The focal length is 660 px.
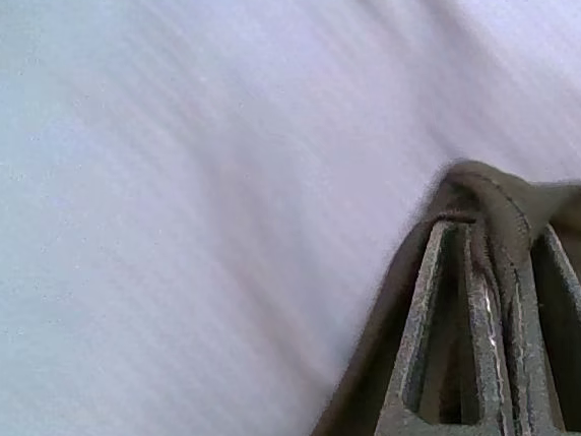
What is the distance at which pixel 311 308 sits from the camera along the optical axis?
23.9 cm

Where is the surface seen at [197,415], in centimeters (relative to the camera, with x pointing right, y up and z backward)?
(-3.0, -6.7, -23.3)

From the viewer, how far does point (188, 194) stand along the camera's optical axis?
9.83 inches

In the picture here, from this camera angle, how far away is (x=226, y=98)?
257 mm

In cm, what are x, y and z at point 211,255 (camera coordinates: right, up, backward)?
(-2.6, -1.3, -24.4)

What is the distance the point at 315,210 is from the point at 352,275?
2.8cm

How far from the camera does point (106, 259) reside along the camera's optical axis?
24.7 cm

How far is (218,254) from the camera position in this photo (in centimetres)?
24.4

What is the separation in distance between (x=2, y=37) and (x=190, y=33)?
2.74 inches

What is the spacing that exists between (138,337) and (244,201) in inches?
2.33

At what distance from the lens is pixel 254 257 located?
24.4cm

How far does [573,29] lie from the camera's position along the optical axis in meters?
0.27

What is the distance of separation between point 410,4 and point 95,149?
133 millimetres

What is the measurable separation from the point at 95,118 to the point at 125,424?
10.9 cm

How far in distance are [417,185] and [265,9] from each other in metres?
0.09

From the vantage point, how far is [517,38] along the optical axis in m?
0.27

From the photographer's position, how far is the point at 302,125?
25.5 cm

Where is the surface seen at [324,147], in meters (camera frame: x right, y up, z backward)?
(0.014, 0.026, -0.252)
